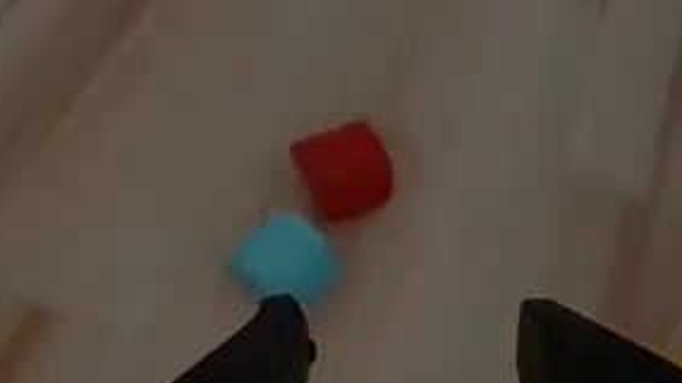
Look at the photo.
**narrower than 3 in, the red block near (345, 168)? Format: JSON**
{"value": true}

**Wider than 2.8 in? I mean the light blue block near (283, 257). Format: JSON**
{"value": false}

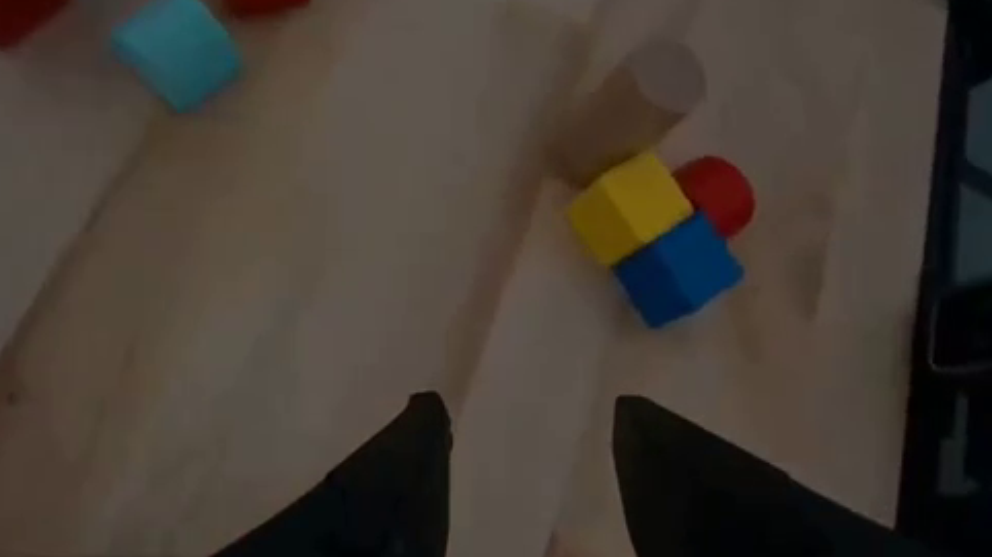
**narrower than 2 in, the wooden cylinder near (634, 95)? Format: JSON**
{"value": true}

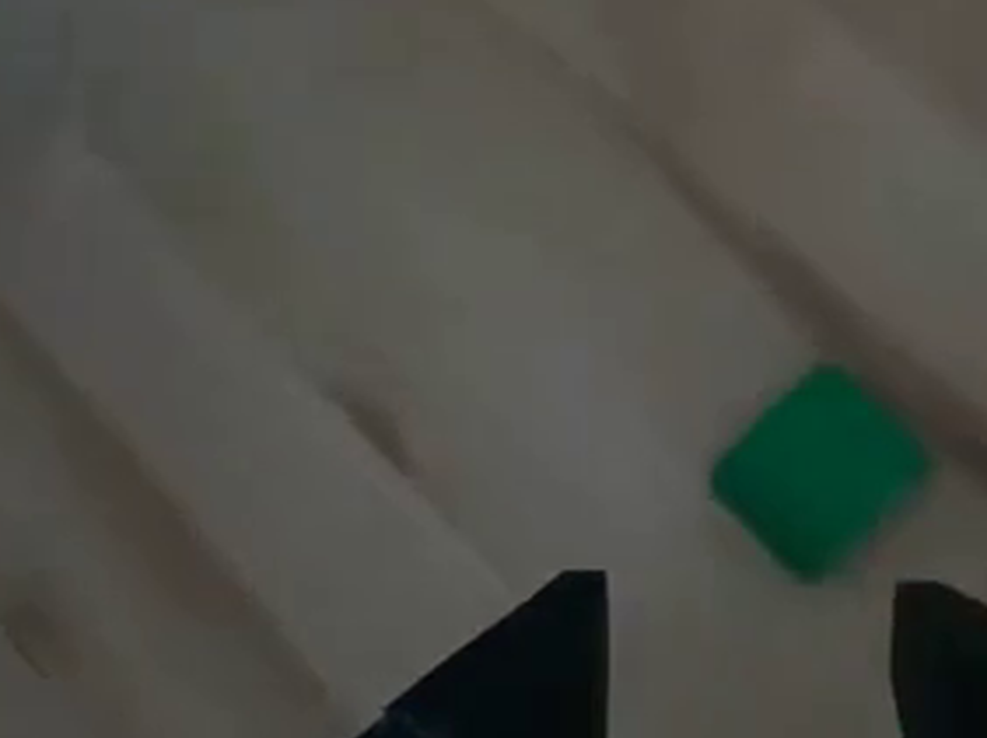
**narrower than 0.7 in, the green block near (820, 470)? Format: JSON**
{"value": false}

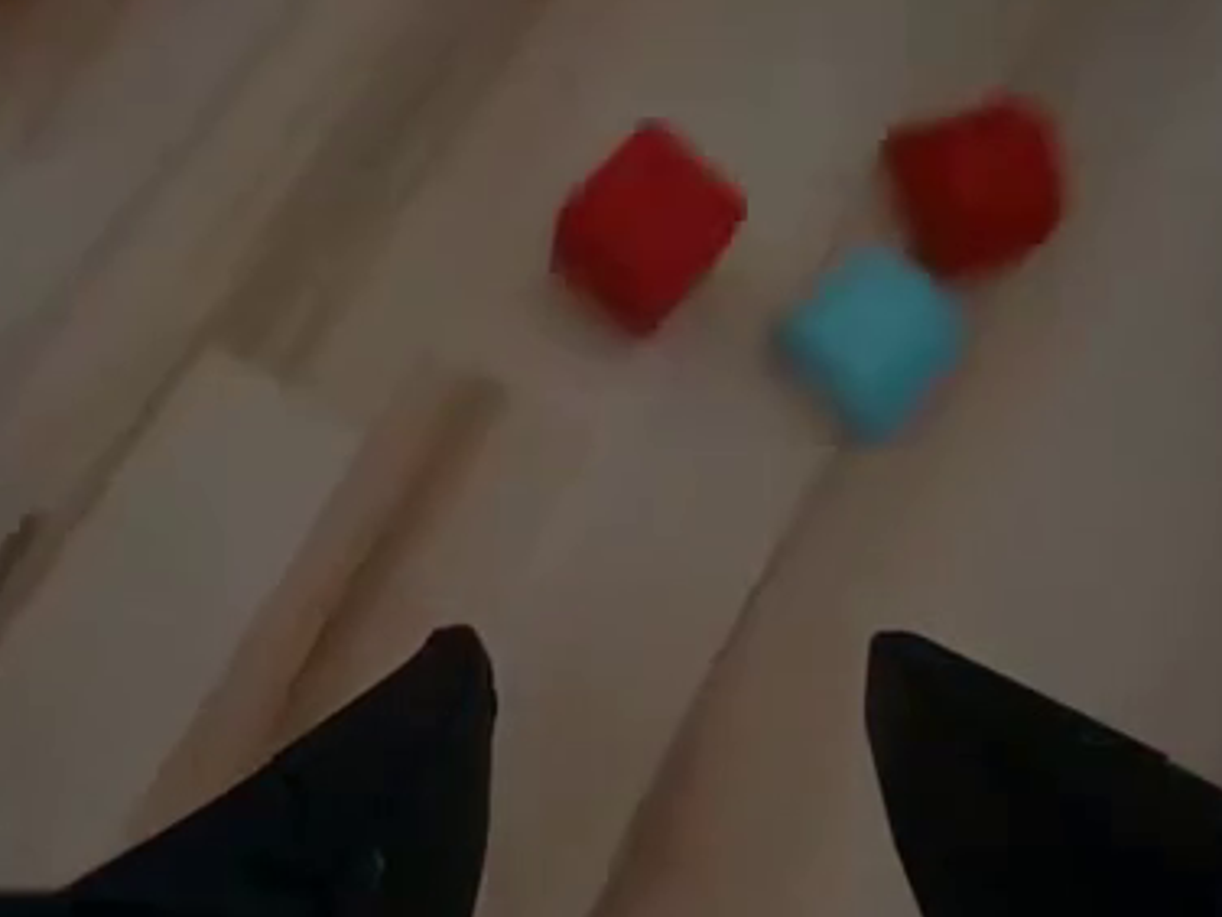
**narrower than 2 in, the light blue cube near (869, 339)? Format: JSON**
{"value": true}

